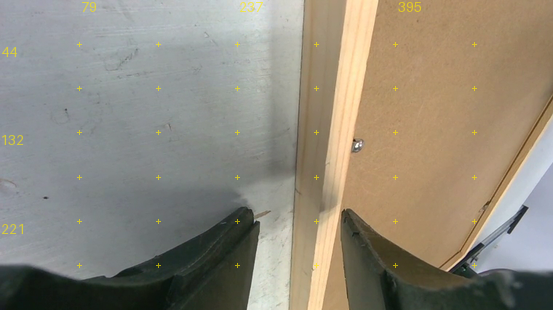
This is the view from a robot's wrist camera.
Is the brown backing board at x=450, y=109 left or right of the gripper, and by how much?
Right 10.2 centimeters.
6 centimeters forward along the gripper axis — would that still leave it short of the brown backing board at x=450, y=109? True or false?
True.
